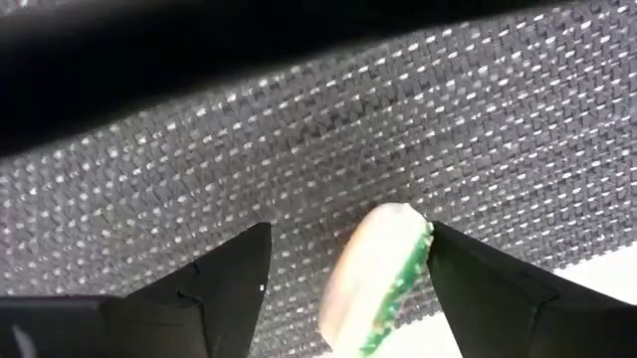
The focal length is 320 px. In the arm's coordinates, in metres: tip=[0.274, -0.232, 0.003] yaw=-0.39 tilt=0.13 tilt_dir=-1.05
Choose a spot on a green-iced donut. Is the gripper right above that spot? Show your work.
Green-iced donut: pixel (376, 283)
Where the gripper would land: (350, 238)
Gap right in the image: about 0.005 m
Gap up in the image: about -0.004 m
Image right, in the arm's axes = (cos(yaw), sin(yaw)) = (cos(-0.39), sin(-0.39)) = (0.925, -0.380)
Image up, in the arm's axes = (-sin(yaw), cos(yaw)) = (0.380, 0.925)
Move = gap right * image right + gap up * image up = 0.005 * (0.925, -0.380) + (-0.004) * (0.380, 0.925) = (0.003, -0.006) m
Goal = tip + move = (0.274, -0.232) + (0.003, -0.006) = (0.277, -0.238) m
Distance to move = sqrt(0.003^2 + (-0.006)^2) = 0.007 m
Lined up (within 0.02 m)? 0.007 < 0.02, so yes
